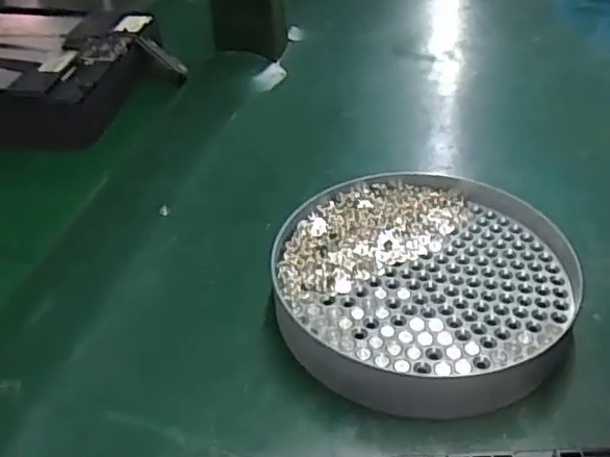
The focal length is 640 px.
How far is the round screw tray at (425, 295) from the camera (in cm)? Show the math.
Endpoints: (271, 293), (583, 293)
True size ≈ 11.9 cm
Size in pixels = 583 - 271 = 312 px
Distance = focal length · true size / size in pixels = 640 · 11.9 / 312 = 24.4 cm
